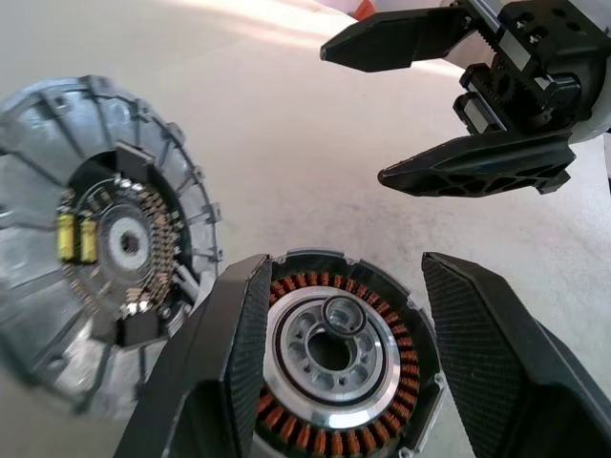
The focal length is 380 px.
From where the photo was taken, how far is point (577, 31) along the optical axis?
0.14 meters

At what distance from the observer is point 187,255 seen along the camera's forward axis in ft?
0.44

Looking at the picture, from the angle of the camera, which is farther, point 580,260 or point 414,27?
point 580,260

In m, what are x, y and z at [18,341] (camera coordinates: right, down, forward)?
(-0.054, 0.021, 0.071)

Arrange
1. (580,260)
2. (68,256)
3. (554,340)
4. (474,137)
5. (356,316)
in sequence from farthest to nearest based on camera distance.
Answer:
1. (580,260)
2. (356,316)
3. (474,137)
4. (68,256)
5. (554,340)

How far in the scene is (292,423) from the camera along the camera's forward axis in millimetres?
131

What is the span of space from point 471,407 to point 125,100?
0.388ft

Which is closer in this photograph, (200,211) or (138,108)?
(138,108)

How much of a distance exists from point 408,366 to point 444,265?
0.257ft

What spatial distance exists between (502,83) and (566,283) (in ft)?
0.52

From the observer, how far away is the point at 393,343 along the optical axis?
16.1 cm

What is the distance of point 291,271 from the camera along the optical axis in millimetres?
176

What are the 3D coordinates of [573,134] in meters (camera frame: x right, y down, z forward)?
(0.111, -0.040, 0.154)

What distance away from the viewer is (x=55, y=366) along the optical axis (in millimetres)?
77

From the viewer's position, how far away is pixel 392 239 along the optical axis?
0.784 feet

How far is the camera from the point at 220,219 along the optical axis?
156mm

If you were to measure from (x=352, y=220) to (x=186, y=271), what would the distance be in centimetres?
13.5
